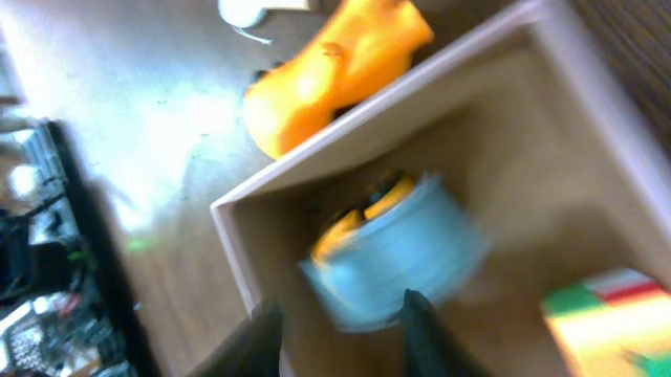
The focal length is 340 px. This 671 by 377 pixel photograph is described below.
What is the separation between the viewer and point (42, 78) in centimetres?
49.3

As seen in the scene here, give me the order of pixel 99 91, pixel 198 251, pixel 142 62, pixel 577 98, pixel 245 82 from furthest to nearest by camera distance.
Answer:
pixel 99 91 → pixel 142 62 → pixel 198 251 → pixel 245 82 → pixel 577 98

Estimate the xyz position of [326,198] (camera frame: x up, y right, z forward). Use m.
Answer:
(-0.009, -0.005, 0.274)

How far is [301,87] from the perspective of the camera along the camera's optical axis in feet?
0.728

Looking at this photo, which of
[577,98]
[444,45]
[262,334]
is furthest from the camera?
[444,45]

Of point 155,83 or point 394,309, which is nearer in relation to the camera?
point 394,309

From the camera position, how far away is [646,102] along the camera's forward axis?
190mm

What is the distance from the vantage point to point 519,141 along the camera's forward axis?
213mm

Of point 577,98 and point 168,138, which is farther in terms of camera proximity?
point 168,138

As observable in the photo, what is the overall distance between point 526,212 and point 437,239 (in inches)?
3.08

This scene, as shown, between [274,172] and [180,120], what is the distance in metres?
0.225

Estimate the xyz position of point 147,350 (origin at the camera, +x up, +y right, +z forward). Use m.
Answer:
(-0.191, -0.216, 0.394)

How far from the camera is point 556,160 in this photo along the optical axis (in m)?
0.206

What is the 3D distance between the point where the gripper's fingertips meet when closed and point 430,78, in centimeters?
11.8

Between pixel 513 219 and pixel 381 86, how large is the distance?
4.83 inches

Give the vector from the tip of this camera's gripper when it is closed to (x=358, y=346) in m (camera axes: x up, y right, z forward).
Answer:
(-0.081, 0.019, 0.153)

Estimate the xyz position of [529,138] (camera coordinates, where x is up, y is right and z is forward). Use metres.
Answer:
(0.030, 0.123, 0.211)

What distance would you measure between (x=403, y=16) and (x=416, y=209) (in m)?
0.114

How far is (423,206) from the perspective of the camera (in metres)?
0.179

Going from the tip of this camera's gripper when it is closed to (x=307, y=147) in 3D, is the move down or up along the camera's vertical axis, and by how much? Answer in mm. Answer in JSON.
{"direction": "up", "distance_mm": 56}

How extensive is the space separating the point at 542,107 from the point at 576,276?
0.346ft

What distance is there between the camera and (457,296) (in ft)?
0.772

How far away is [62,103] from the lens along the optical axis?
0.470 meters

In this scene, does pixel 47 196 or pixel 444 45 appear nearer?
pixel 444 45

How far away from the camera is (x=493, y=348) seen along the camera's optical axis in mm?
226

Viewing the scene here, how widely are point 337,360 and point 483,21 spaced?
0.811 feet

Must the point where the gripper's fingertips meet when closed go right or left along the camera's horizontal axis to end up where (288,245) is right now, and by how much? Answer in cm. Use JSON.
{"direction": "left", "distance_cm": 3.0}
